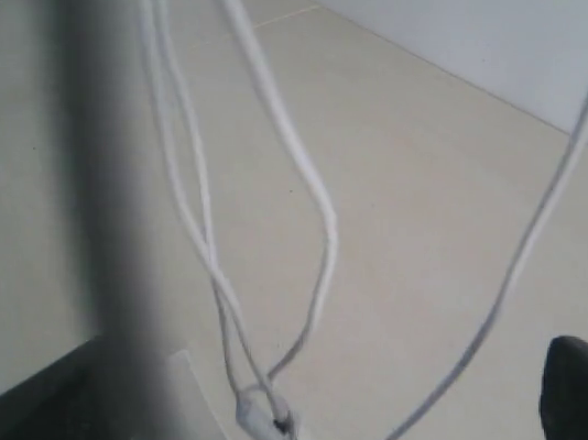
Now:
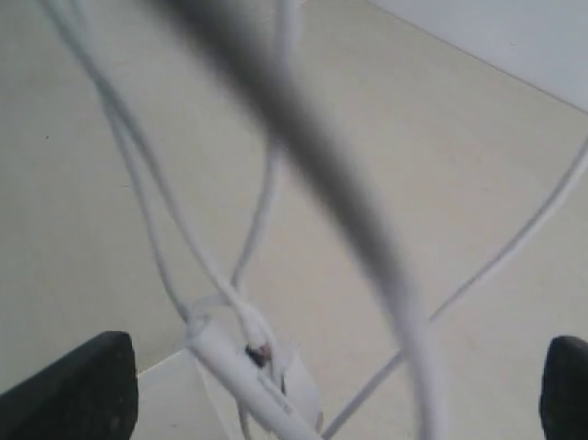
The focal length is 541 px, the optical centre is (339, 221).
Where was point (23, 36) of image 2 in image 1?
[6, 49]
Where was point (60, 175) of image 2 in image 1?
[48, 186]
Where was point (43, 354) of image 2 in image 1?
[38, 359]
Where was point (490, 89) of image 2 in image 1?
[464, 105]
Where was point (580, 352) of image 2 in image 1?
on the gripper
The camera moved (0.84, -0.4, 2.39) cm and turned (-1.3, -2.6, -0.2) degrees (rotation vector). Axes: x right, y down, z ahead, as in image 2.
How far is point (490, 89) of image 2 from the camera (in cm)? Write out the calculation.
Match in image 1: (464, 105)
Lens distortion: small
Without the rotation = (464, 105) rotated by (1.3, 2.6, 0.2) degrees = (491, 91)
Disparity in y = 91 − 89 = 2 px, too small to triangulate
Estimated depth ≈ 59.9 cm
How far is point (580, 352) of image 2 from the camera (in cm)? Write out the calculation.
Match in image 1: it moves with the camera, so can't triangulate
Estimated depth ≈ 10.7 cm
